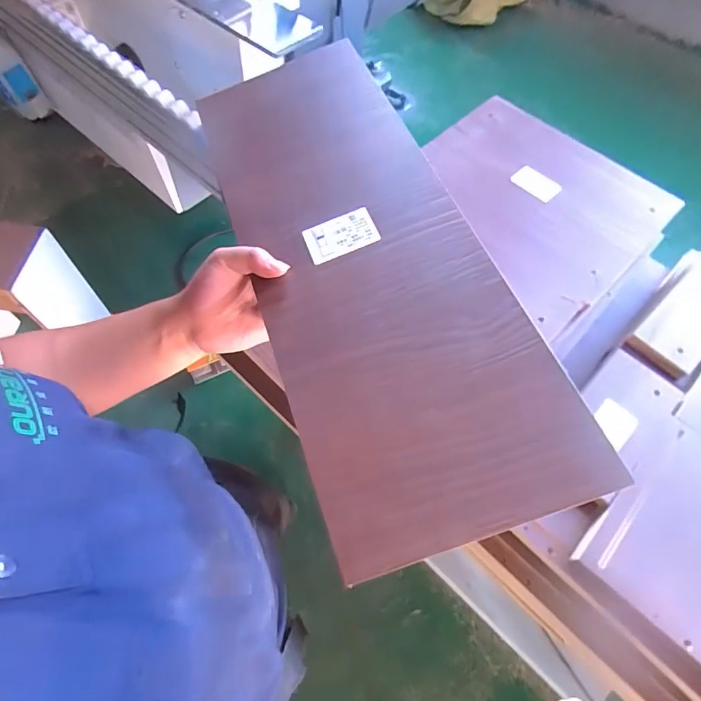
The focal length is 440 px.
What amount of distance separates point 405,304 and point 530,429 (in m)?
0.129

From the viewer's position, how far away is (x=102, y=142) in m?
1.735

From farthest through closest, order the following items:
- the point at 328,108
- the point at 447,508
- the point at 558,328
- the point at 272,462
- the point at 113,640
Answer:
the point at 272,462 → the point at 558,328 → the point at 328,108 → the point at 447,508 → the point at 113,640

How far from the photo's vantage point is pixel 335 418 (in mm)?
322

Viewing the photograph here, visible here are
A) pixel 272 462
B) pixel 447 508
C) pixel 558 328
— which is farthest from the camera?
pixel 272 462

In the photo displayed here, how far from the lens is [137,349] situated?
38.7cm

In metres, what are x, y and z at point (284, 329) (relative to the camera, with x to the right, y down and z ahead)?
(-0.055, -0.017, 0.355)

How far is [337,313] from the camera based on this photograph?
0.358 meters

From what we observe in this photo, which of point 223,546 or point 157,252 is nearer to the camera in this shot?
point 223,546

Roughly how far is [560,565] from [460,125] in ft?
2.122

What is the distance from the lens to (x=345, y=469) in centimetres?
30.1

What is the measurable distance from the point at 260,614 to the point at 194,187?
144.5 centimetres

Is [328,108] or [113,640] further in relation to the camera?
[328,108]

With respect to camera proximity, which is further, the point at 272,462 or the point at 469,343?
the point at 272,462

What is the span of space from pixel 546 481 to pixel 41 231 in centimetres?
124.9

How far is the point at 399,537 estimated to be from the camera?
10.83 inches

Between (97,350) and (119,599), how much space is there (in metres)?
0.244

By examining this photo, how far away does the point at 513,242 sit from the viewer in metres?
0.640

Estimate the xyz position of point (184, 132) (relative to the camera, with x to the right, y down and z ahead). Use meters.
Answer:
(-0.287, -0.374, 0.744)

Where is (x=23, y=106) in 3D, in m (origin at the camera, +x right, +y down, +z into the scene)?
(-1.389, -1.035, 1.778)

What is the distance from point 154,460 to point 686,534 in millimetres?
555

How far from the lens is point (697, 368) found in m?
0.601

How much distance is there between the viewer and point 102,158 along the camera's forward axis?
194.9 centimetres
